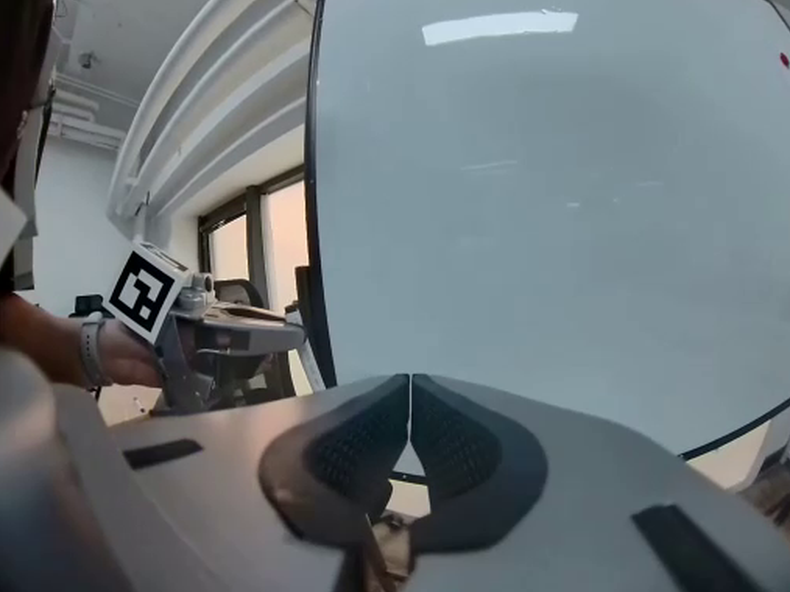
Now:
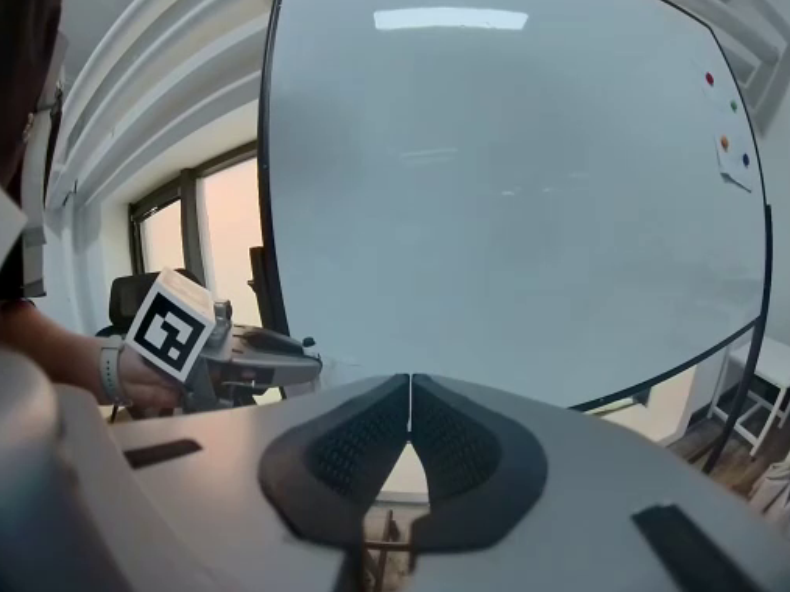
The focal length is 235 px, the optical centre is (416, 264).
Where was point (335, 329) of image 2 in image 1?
[380, 360]
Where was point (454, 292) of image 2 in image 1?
[519, 328]
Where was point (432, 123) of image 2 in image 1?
[491, 128]
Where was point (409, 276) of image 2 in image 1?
[465, 307]
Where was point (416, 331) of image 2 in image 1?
[471, 371]
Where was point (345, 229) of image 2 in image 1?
[394, 251]
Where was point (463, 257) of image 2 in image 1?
[532, 287]
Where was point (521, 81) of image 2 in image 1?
[588, 75]
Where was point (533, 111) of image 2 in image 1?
[607, 108]
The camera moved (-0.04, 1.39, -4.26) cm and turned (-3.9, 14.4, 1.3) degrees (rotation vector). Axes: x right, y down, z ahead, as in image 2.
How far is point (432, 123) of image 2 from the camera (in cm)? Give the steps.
In image 1: (491, 128)
Lens distortion: too large to triangulate
Depth ≈ 28.4 cm
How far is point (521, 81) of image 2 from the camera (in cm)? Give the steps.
In image 1: (588, 75)
Lens distortion: too large to triangulate
Depth ≈ 27.2 cm
